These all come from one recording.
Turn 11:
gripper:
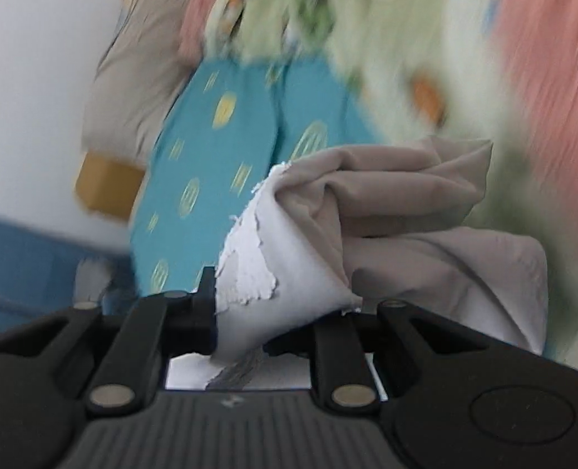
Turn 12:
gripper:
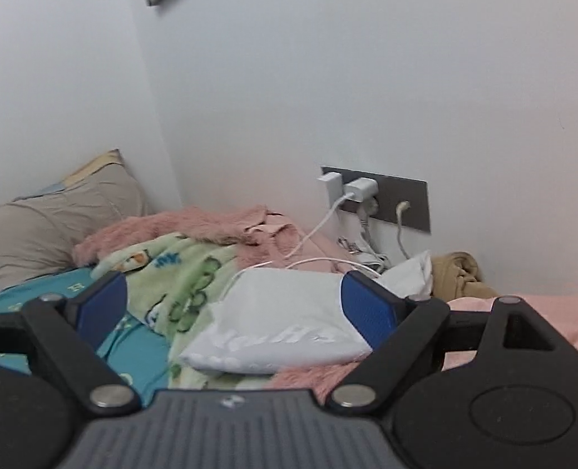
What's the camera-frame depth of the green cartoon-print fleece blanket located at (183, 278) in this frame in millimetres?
The distance from the camera to the green cartoon-print fleece blanket located at (183, 278) is 798 mm.
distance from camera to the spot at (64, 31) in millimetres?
The camera is separated from the spot at (64, 31) by 1237 mm.
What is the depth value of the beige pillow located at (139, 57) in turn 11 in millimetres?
In camera coordinates, the beige pillow located at (139, 57) in turn 11 has a depth of 1039 mm.
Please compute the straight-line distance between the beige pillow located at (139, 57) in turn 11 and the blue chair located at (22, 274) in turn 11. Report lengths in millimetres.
The beige pillow located at (139, 57) in turn 11 and the blue chair located at (22, 274) in turn 11 sit about 1000 mm from each other.
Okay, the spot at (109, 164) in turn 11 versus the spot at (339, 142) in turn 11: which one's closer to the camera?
Of the spot at (339, 142) in turn 11 and the spot at (109, 164) in turn 11, the one nearer the lens is the spot at (339, 142) in turn 11.
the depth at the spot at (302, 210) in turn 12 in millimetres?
In camera coordinates, the spot at (302, 210) in turn 12 has a depth of 924 mm.
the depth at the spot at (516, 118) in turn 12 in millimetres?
The camera depth at the spot at (516, 118) in turn 12 is 440 mm.
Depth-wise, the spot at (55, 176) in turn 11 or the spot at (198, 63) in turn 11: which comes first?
The spot at (55, 176) in turn 11 and the spot at (198, 63) in turn 11 differ in depth, and the closer of them is the spot at (198, 63) in turn 11.
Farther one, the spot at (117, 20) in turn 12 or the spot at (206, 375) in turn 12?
From the camera's viewpoint, the farther of the spot at (117, 20) in turn 12 and the spot at (206, 375) in turn 12 is the spot at (117, 20) in turn 12.
